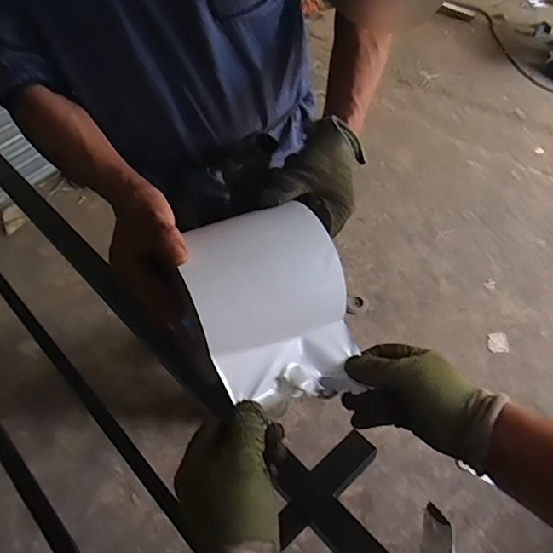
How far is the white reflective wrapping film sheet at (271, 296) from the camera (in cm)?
46.8
